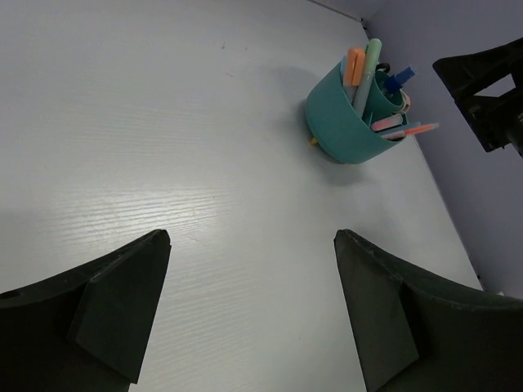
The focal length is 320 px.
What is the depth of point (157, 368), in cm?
26.6
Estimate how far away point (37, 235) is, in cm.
25.4
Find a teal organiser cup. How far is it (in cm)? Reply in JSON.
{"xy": [341, 134], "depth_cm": 44.9}
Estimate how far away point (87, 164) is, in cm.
29.7
